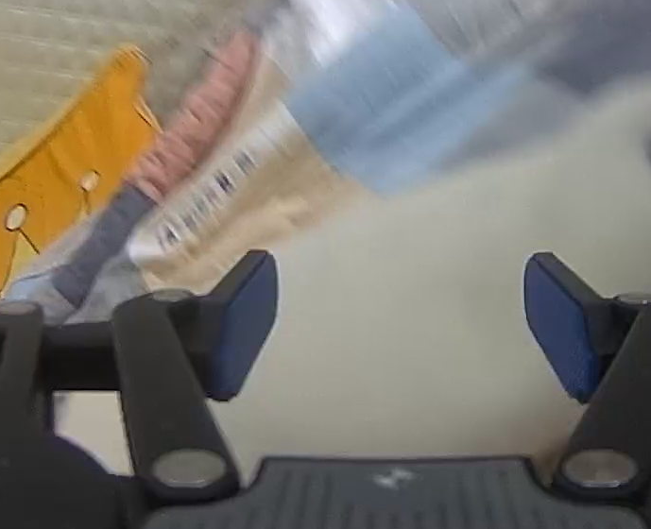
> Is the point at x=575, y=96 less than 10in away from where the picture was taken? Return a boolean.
False
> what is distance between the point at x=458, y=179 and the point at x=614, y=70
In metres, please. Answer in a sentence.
A string stretched from the point at x=458, y=179 to the point at x=614, y=70 would measure 0.21m.
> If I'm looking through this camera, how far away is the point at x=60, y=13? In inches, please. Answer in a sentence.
The point at x=60, y=13 lies at roughly 43in from the camera.
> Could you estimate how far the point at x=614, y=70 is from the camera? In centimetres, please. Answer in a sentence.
Looking through the camera, the point at x=614, y=70 is about 51cm away.
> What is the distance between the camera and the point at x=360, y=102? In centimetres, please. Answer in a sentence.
From the lens, the point at x=360, y=102 is about 70cm away.
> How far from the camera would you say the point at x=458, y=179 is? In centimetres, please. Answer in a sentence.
From the lens, the point at x=458, y=179 is about 41cm away.
